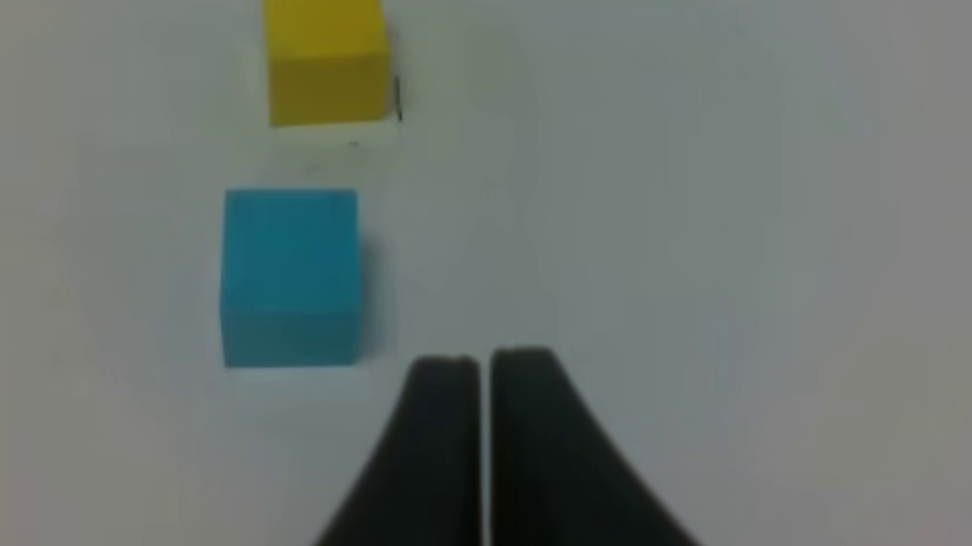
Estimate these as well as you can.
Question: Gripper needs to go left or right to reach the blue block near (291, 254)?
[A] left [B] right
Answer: A

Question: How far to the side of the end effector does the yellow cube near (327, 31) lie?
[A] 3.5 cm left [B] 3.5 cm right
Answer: A

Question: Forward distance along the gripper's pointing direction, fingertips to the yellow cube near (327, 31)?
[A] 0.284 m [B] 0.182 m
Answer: A

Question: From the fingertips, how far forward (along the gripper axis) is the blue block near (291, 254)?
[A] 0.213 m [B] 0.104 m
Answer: A

